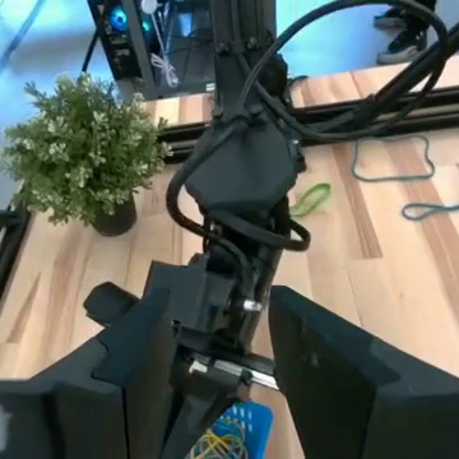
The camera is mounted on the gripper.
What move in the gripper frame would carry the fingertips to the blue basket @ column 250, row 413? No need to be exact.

5 centimeters right, 22 centimeters down, 19 centimeters forward

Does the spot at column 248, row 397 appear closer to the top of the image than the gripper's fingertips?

no

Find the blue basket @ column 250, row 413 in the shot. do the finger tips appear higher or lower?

higher

